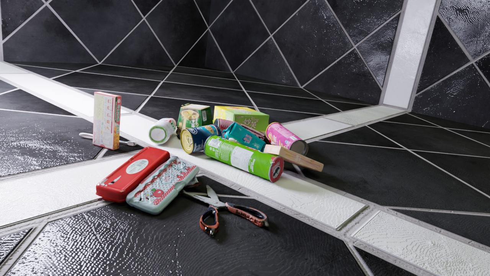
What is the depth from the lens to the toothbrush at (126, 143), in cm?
107.2
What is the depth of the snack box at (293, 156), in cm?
100.7
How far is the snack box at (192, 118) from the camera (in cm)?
123.0
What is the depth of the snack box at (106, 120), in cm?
100.7
